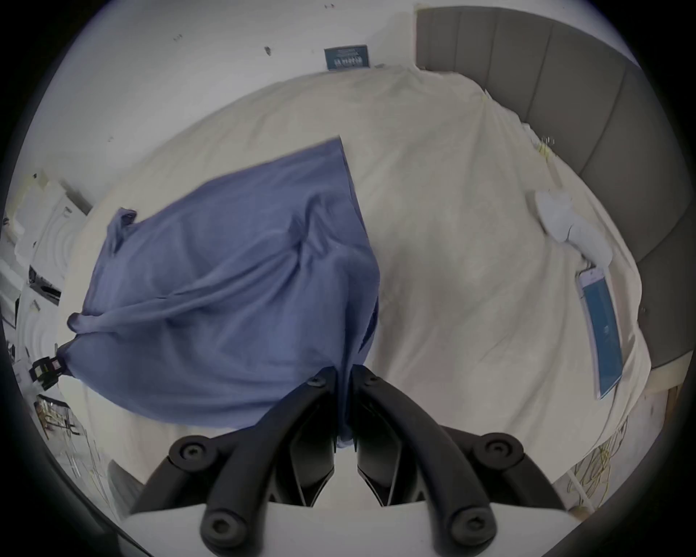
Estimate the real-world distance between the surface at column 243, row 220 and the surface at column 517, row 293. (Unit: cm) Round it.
Approximately 29cm.
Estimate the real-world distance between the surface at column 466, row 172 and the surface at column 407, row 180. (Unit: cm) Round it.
Approximately 8cm.
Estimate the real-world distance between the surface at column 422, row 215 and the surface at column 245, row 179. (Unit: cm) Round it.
Approximately 23cm.
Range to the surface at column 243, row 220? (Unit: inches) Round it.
Approximately 8in.
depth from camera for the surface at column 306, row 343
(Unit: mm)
Around 155mm.
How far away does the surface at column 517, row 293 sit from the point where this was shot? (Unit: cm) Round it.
Looks like 14cm.
